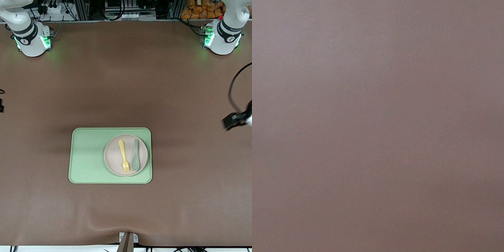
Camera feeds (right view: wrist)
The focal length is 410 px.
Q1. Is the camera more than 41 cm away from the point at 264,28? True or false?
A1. True

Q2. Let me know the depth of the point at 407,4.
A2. It's 51.8 cm away.

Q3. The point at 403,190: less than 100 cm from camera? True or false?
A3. True

